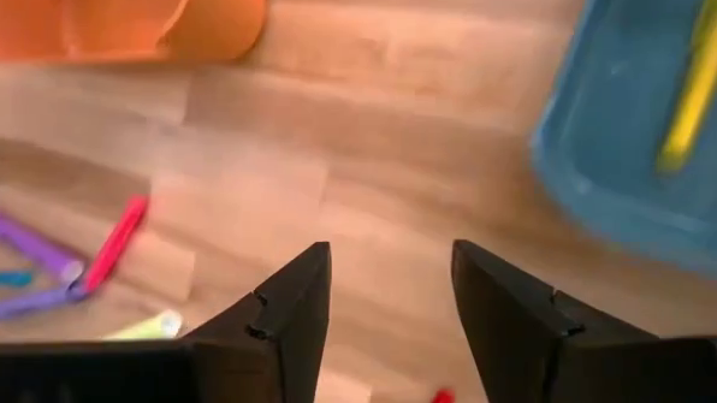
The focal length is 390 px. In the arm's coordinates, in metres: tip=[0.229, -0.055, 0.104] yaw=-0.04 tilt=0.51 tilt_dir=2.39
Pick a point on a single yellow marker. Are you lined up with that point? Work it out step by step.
Single yellow marker: at (697, 73)
Spot straight below the gripper: (460, 216)
Error right in the picture ≈ 0.103 m
Error up in the picture ≈ 0.069 m
Picture right, in the arm's axes = (cos(yaw), sin(yaw)) = (cos(-0.04), sin(-0.04)) = (0.999, -0.040)
Picture up, in the arm's axes = (-sin(yaw), cos(yaw)) = (0.040, 0.999)
Move = error right × picture right + error up × picture up = 0.103 × (0.999, -0.040) + 0.069 × (0.040, 0.999) = (0.106, 0.065) m
Goal = tip + move = (0.229, -0.055) + (0.106, 0.065) = (0.335, 0.010) m
Distance to move = √(0.106² + 0.065²) = 0.124 m
Lined up (within 0.02 m)? 0.124 ≥ 0.02, so no
